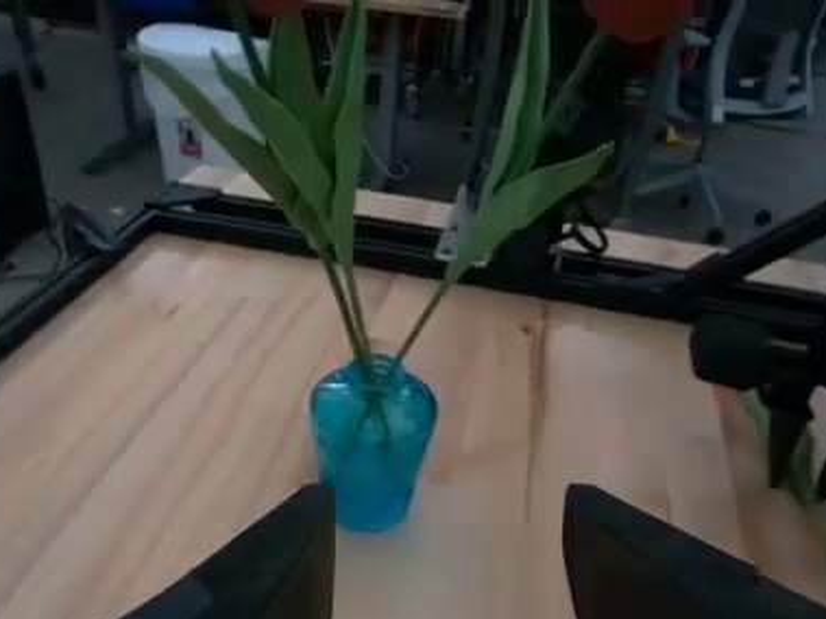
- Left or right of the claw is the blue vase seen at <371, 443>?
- The blue vase seen at <371, 443>? left.
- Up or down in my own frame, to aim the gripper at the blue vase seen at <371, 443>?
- It's down in the gripper's frame.
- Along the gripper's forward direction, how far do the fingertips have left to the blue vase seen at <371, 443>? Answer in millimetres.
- The blue vase seen at <371, 443>: 247 millimetres.
